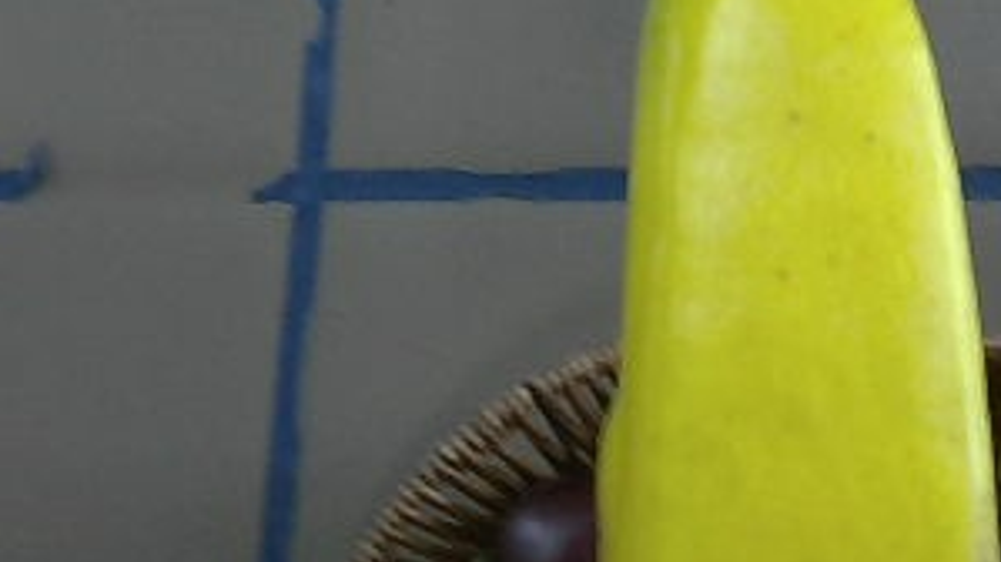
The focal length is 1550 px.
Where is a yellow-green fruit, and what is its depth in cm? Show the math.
Pixel: (798, 490)
Opposite edges: (621, 398), (985, 398)
Apparent size = 985 - 621 = 364 px
Physical size ≈ 2.9 cm
Depth = focal length × physical size / apparent size = 1550 × 2.9 / 364 = 12.3 cm
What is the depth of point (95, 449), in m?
0.450
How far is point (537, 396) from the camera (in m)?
0.388
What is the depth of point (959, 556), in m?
0.117
